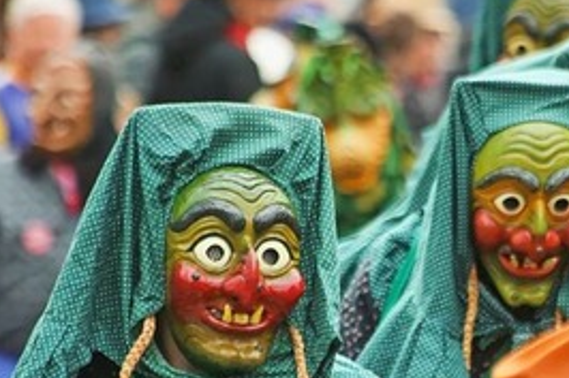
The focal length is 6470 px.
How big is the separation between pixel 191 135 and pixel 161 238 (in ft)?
0.70

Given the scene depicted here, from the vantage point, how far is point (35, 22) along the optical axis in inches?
1066

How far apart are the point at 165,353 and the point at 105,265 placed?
0.21m

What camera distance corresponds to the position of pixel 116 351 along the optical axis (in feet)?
38.6

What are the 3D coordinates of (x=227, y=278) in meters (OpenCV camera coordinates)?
(-0.10, 0.16, 11.76)

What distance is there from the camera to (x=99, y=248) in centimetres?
1185

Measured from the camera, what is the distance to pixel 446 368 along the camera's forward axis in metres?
13.7

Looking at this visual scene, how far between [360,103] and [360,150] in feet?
1.39

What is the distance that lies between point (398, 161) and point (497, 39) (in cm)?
346

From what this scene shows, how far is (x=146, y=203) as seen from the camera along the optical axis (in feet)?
39.3

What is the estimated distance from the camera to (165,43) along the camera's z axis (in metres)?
26.1

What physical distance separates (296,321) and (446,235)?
214 centimetres

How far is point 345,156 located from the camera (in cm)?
2105

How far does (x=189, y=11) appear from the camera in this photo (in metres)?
26.0

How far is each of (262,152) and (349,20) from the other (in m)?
23.5

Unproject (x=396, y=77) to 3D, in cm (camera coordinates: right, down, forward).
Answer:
(56, -55, 3219)

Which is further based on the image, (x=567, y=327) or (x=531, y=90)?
(x=531, y=90)

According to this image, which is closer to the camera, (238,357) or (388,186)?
(238,357)

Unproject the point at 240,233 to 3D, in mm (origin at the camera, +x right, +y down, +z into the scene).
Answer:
(-81, 83, 11879)

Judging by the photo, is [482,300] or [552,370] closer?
[552,370]

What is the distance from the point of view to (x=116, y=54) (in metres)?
31.2

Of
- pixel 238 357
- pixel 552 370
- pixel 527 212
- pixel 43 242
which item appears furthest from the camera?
pixel 43 242

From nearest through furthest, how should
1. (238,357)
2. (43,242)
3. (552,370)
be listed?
(552,370), (238,357), (43,242)
